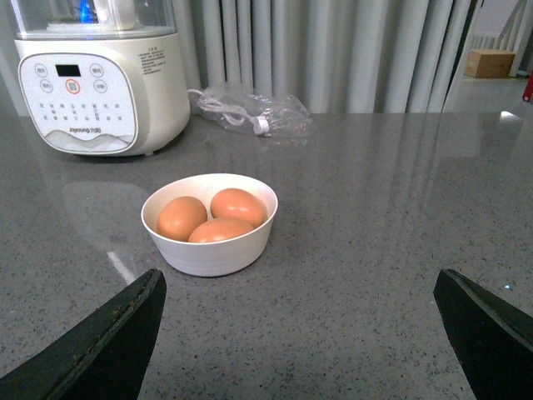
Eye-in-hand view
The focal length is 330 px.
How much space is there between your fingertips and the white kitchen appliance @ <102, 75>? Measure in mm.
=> 417 millimetres.
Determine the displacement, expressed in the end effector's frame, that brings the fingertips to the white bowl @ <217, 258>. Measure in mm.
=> Left by 46 millimetres; down by 95 millimetres; forward by 124 millimetres.
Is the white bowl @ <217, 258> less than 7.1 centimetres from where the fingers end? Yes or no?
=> No.
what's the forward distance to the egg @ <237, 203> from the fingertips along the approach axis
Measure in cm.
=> 18.9 centimetres.
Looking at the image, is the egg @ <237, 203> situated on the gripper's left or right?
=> Left.
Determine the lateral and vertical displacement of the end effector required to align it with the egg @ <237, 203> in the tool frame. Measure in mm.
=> Left by 36 millimetres; down by 83 millimetres.
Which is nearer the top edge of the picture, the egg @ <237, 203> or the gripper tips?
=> The egg @ <237, 203>.
